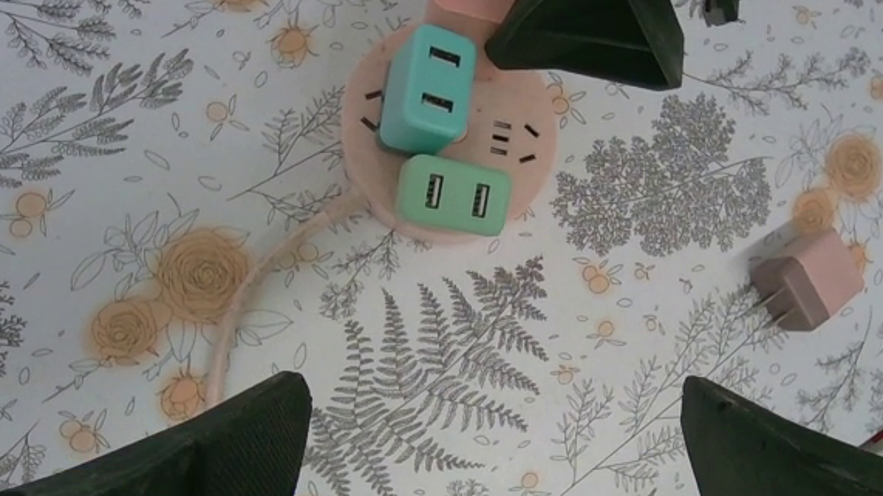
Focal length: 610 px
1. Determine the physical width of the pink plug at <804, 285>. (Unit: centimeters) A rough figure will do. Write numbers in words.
five centimetres
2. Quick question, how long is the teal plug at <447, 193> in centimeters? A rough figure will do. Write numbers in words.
four centimetres
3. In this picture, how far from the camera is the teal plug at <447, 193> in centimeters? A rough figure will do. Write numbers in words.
twenty-three centimetres
